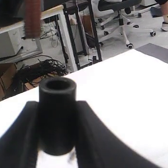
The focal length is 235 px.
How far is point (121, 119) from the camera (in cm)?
52.7
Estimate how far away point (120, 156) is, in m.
0.072
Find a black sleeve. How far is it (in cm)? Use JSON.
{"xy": [57, 113], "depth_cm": 10.4}
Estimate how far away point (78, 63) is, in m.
2.214
